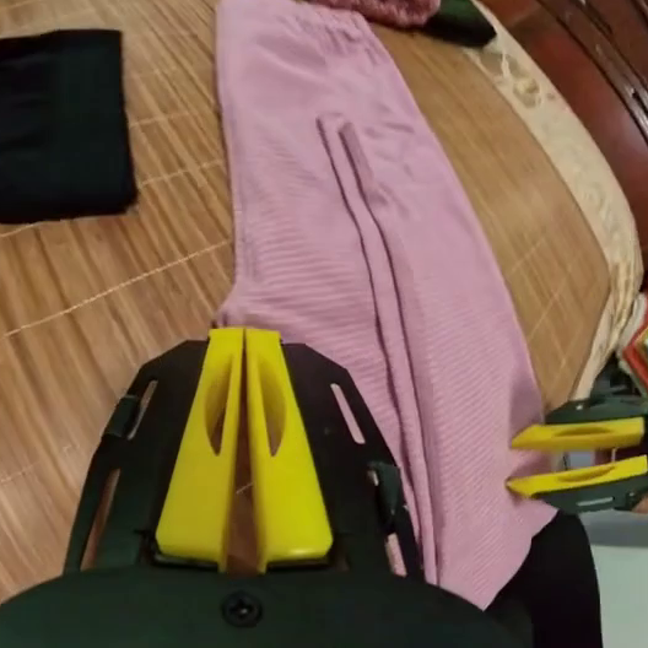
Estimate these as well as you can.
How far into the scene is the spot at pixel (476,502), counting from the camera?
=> About 302 mm.
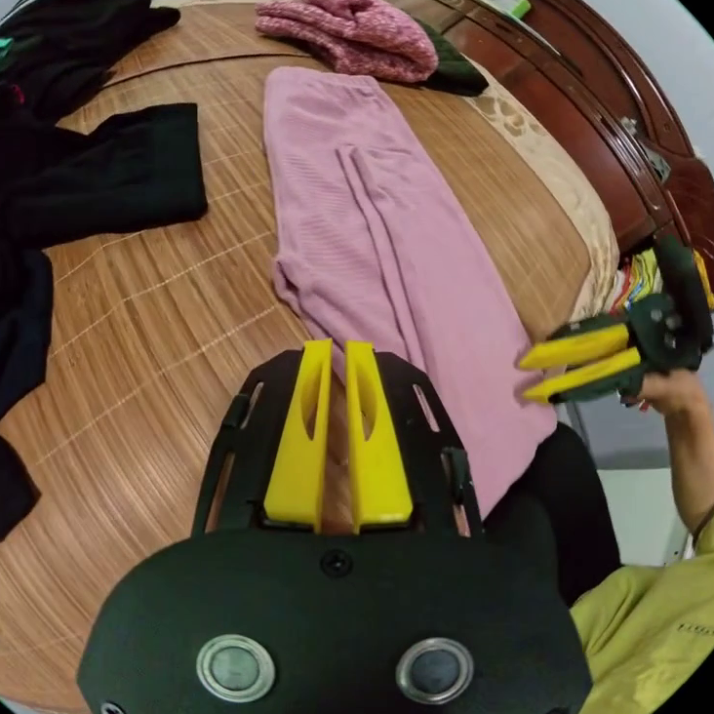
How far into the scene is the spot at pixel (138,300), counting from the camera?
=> About 221 mm.
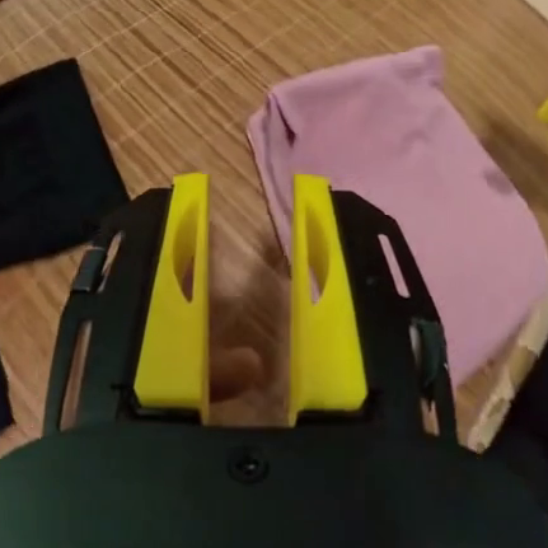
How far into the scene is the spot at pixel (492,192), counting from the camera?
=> About 436 mm.
